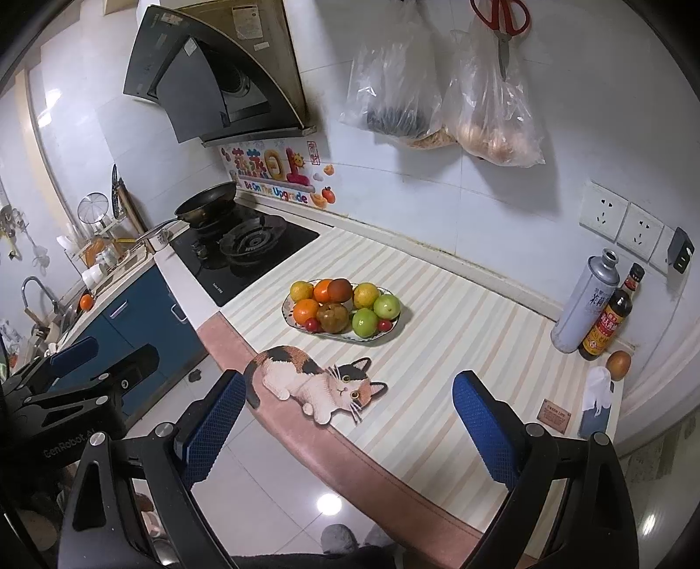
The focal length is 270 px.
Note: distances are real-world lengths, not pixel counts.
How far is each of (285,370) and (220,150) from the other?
124.6 cm

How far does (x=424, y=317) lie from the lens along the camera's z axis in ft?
1.929

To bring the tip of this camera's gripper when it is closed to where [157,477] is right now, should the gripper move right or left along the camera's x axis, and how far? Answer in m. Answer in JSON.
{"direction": "left", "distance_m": 0.055}

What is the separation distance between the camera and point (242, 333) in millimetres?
639

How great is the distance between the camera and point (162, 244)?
1087 millimetres

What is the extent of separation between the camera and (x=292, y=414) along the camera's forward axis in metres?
0.476

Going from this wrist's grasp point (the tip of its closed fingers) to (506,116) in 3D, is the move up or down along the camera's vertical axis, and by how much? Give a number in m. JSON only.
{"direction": "up", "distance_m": 0.301}

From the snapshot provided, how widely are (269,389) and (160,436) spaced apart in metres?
0.486

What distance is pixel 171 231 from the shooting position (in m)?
1.178

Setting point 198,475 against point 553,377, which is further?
point 553,377

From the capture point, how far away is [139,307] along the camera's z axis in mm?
1092

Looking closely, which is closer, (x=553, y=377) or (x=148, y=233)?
(x=553, y=377)

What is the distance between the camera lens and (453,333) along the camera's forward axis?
54.8 cm

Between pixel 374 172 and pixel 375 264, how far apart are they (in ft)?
0.827

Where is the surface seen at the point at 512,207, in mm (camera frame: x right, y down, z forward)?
(337, -184, 455)

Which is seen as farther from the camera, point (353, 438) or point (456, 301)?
point (456, 301)

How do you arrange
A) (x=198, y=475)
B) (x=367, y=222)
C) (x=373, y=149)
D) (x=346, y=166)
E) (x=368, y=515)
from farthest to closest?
1. (x=367, y=222)
2. (x=346, y=166)
3. (x=373, y=149)
4. (x=368, y=515)
5. (x=198, y=475)

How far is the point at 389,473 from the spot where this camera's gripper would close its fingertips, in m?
0.359

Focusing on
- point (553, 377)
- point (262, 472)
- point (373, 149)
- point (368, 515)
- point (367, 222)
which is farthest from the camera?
point (262, 472)

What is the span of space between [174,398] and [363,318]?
152.3 cm

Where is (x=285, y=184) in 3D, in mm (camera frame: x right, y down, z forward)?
(-241, -443, 970)

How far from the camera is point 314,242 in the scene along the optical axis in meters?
0.866

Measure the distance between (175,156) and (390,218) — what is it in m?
1.129

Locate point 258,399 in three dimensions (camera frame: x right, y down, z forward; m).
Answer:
(-0.181, 0.208, 0.504)

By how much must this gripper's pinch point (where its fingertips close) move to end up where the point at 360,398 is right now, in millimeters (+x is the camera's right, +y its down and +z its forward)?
(22, 152, 353)

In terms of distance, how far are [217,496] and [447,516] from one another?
4.006 feet

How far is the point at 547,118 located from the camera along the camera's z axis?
0.940 feet
